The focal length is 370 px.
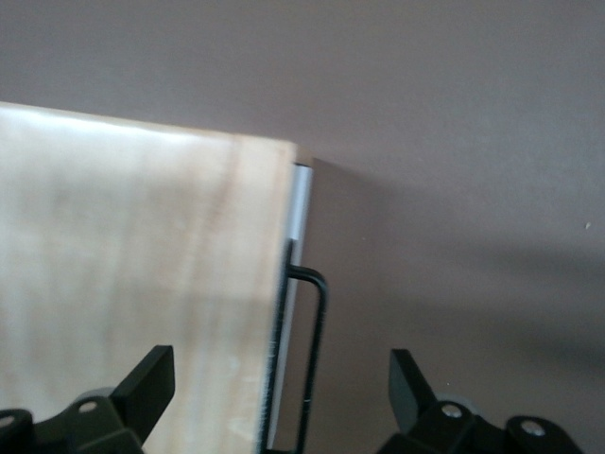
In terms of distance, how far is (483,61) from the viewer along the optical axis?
0.39 m

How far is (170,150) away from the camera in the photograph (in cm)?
21.0

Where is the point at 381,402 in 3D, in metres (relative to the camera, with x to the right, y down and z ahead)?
(0.094, 0.213, 0.452)

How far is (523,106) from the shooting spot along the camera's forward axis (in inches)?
15.41

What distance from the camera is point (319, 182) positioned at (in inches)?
16.47

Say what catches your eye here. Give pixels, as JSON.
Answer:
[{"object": "drawer", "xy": [301, 202]}, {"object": "thin black handle", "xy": [317, 317]}]

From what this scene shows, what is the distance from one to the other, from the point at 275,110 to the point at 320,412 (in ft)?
1.22

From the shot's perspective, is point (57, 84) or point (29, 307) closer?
point (29, 307)

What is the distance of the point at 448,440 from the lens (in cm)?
9.2

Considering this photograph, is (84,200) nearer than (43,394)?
Yes

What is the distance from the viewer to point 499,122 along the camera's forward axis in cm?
39.6

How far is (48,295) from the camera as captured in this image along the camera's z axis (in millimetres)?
229

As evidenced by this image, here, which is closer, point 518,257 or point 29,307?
point 29,307

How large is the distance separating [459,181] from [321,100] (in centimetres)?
17.8

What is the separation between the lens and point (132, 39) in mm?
410

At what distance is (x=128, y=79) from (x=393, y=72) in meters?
0.30

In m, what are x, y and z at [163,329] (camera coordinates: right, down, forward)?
(-0.088, 0.061, 0.226)

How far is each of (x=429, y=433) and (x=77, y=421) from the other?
0.10 m
